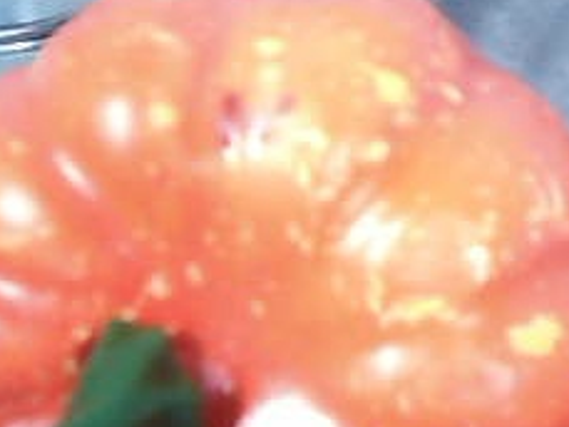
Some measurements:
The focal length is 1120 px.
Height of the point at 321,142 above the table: 303mm
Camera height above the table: 387mm
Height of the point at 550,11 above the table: 0mm
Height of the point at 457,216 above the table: 298mm
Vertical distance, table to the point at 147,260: 295mm
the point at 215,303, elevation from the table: 294mm
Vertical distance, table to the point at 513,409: 292mm
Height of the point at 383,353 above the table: 294mm
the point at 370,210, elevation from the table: 298mm
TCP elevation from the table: 262mm
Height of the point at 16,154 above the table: 300mm
